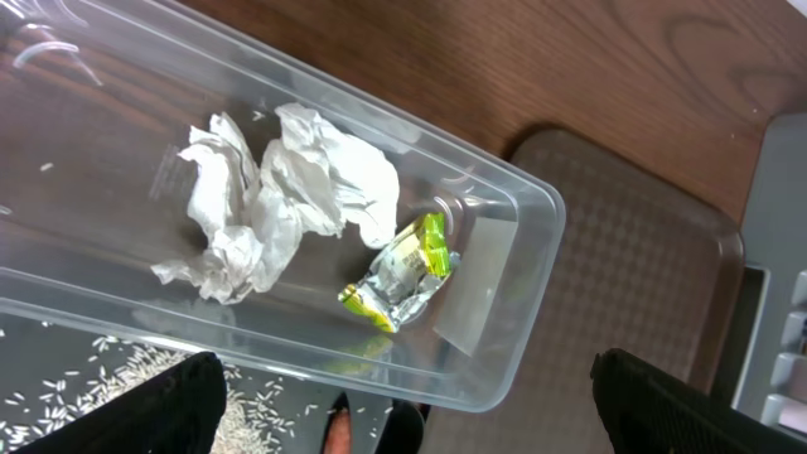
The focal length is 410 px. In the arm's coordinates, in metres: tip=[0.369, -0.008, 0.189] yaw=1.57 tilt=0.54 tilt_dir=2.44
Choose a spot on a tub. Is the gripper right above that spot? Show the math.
Tub: at (506, 216)
Where the gripper would land: (301, 264)
Gap right in the picture ≈ 0.124 m
Gap up in the picture ≈ 0.033 m
Picture right, in the arm's axes = (cos(yaw), sin(yaw)) = (cos(1.57), sin(1.57)) = (0.001, 1.000)
Picture up, in the arm's axes = (-sin(yaw), cos(yaw)) = (-1.000, 0.001)
Move = gap right * picture right + gap up * picture up = 0.124 * (0.001, 1.000) + 0.033 * (-1.000, 0.001) = (-0.033, 0.124) m
Target = tip + move = (0.369, -0.008) + (-0.033, 0.124) = (0.336, 0.116) m
Length of the move = sqrt((-0.033)^2 + 0.124^2) = 0.128 m
Lined up (within 0.02 m)? 0.128 >= 0.02, so no
